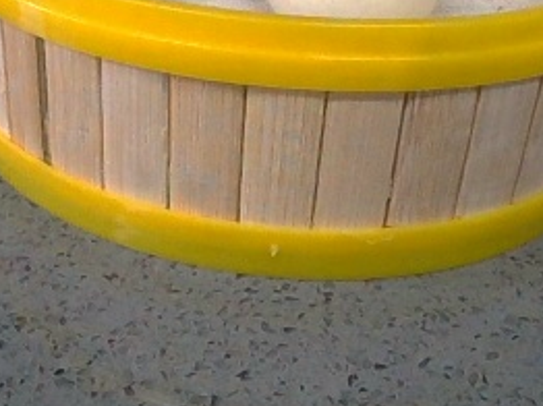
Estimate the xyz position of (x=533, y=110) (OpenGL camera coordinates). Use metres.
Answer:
(0.061, 0.022, -0.196)

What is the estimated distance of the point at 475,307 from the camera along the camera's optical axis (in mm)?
202

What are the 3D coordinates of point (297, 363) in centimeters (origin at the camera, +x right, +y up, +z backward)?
(0.5, -3.5, -18.1)

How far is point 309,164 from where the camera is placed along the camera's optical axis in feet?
0.608

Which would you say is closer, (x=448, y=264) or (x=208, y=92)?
(x=208, y=92)

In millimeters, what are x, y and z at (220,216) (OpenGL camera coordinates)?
(-12, -3, -194)

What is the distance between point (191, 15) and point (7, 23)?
0.169 ft

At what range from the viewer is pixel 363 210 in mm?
193

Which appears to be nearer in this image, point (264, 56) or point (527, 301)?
point (264, 56)

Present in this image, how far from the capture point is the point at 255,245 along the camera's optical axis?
196 mm

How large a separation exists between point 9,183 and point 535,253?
0.142 m

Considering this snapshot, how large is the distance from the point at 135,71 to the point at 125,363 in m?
0.063

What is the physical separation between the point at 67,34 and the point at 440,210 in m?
0.096

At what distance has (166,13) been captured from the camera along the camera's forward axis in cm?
17.3

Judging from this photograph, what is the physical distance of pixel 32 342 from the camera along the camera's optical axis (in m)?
0.179

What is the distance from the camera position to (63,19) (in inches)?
7.14

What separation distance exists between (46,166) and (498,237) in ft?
0.380

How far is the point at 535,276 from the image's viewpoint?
0.214 metres

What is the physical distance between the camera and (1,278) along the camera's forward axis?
0.195m

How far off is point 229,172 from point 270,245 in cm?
2.1
